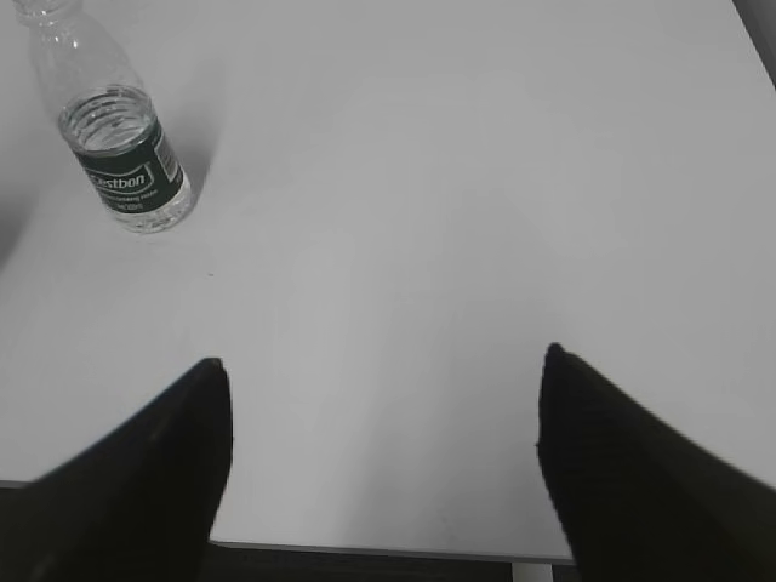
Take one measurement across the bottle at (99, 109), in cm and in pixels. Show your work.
Physical span ≈ 5.5 cm
Opposite edges: (59, 133), (142, 85)
Apparent span = √((142 − 59)² + (133 − 85)²) = 96 px
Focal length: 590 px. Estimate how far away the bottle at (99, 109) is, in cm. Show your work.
Distance from the camera = focal length × physical span ÷ apparent span = 590 × 5.5 ÷ 96 = 33.8 cm
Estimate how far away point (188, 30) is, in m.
0.568
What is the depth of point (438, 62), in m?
0.528
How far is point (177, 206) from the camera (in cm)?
41.9
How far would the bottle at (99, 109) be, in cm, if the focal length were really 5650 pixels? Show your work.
Distance from the camera = focal length × physical span ÷ apparent span = 5650 × 5.5 ÷ 96 = 323.7 cm
